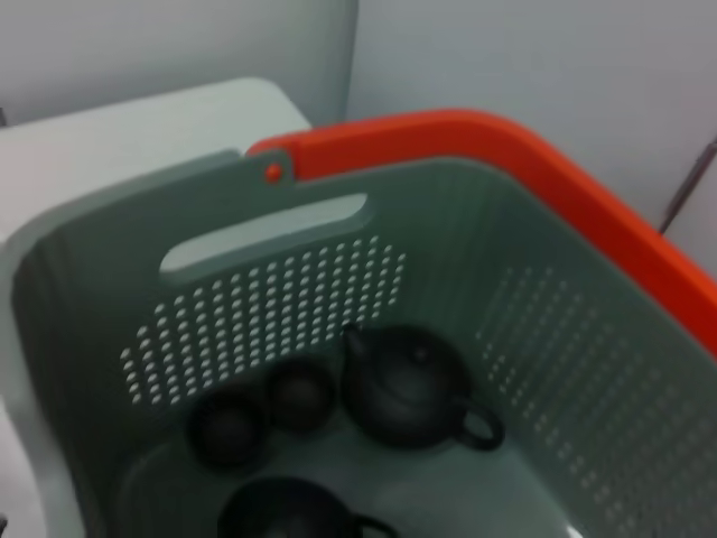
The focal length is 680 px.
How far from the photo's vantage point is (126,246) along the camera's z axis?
296mm

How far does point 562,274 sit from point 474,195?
0.210 ft

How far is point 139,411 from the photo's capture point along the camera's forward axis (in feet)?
1.244

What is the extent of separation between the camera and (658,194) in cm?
46.6

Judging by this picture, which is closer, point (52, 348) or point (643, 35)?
point (52, 348)

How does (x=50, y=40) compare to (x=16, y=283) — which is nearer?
(x=16, y=283)

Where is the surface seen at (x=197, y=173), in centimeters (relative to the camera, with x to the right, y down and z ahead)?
(-7.3, -4.3, 29.7)

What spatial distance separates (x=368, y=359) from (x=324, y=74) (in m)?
0.444

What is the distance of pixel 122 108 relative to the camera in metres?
0.631

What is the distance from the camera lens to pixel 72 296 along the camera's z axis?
29.2 cm

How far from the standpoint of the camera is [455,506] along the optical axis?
0.408 m

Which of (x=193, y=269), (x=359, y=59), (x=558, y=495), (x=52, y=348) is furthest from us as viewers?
(x=359, y=59)

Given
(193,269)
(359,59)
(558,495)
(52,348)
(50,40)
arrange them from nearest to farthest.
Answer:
(52,348)
(193,269)
(558,495)
(50,40)
(359,59)

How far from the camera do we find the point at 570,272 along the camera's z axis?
1.138ft

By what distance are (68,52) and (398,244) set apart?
14.81 inches

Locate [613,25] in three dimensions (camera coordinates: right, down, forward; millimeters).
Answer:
(157, -157, 435)

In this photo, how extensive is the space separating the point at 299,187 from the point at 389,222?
0.068 meters

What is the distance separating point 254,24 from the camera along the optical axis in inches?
26.01

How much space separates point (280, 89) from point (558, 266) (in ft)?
1.579

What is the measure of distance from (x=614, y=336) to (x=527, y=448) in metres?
0.121

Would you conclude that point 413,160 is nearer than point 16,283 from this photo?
No

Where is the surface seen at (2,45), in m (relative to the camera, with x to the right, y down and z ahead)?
(-0.295, -0.185, 0.556)

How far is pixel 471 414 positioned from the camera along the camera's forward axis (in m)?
0.448
